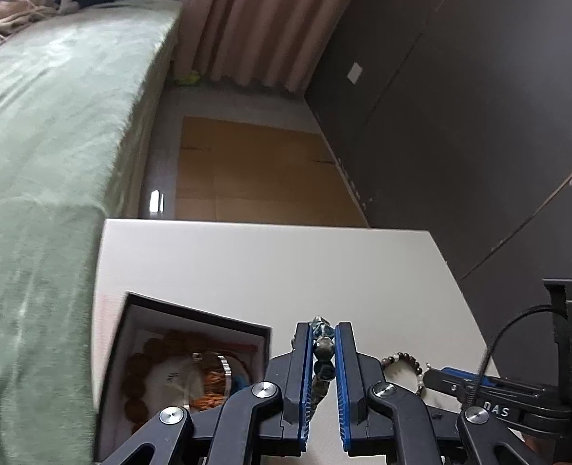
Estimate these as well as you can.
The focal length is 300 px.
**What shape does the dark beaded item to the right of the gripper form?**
It forms a rounded loop.

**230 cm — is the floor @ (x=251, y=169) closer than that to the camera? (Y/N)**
Y.

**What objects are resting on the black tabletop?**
The tabletop is white, not black.

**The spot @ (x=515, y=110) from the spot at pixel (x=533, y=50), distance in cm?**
19.3 cm.

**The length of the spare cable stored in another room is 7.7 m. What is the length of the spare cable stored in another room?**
7.7 m

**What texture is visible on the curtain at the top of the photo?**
The curtain hangs in vertical folds.

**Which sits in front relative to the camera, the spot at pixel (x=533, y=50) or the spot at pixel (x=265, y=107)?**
The spot at pixel (x=533, y=50).

